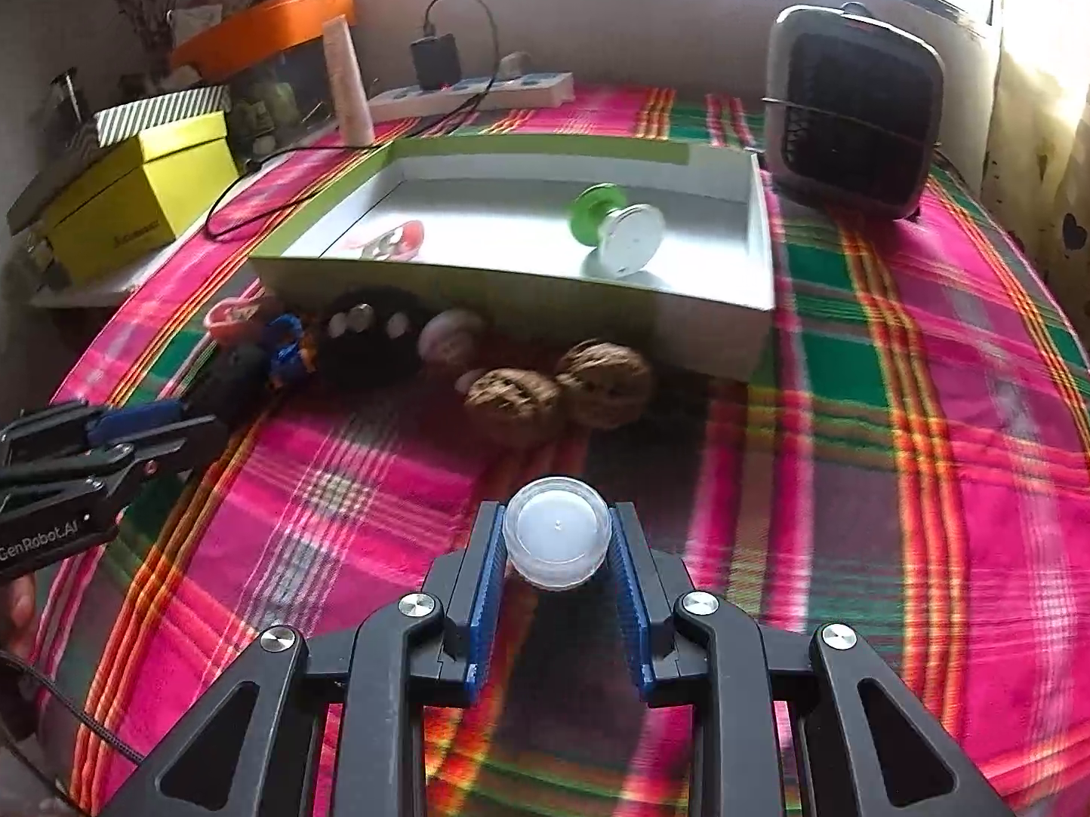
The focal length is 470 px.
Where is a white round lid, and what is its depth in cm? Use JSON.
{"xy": [556, 521], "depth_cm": 11.3}
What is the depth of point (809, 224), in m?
0.23
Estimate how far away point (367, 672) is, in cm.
6.0
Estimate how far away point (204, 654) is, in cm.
10.8
